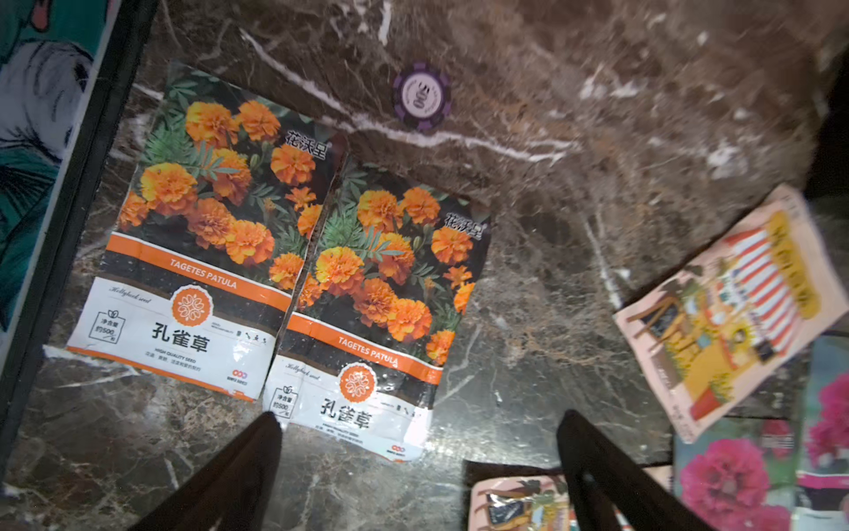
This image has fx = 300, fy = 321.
1. Were the wrist camera rolled upside down about its lens axis, would the purple poker chip @ 422,85 show up to the left or right of the magenta-flower seed packet @ 735,471?
right
2. If the gripper were lined up over the marigold packet @ 393,271 but meant to reach the magenta-flower seed packet @ 735,471, which way should it shift in the image, left or right?
right
